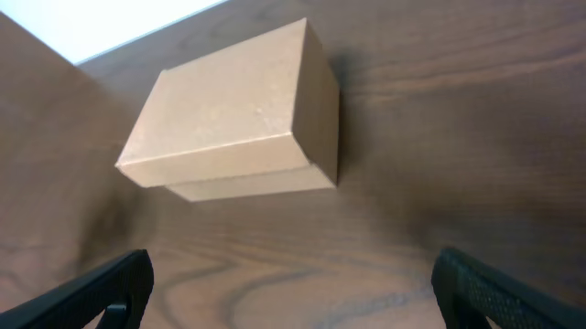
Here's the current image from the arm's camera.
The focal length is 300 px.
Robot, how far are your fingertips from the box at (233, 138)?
15.3 cm
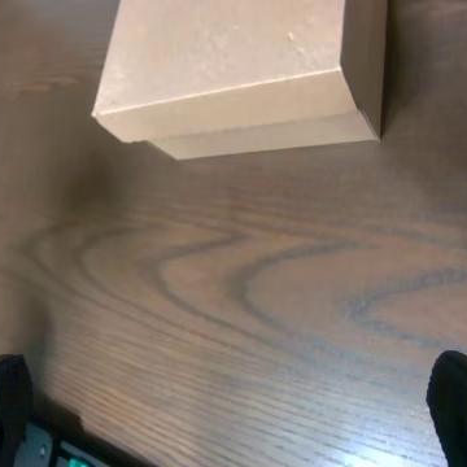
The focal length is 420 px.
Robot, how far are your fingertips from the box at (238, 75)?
20.7 cm
